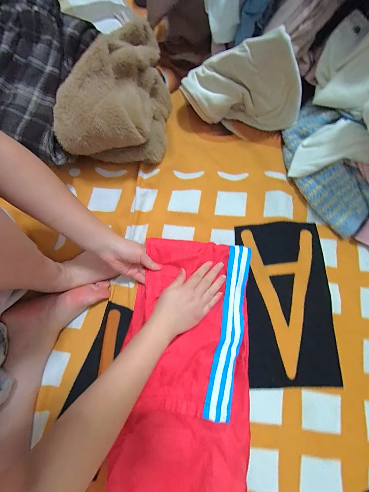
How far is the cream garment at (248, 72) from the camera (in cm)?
40.3
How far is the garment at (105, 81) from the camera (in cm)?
41.5
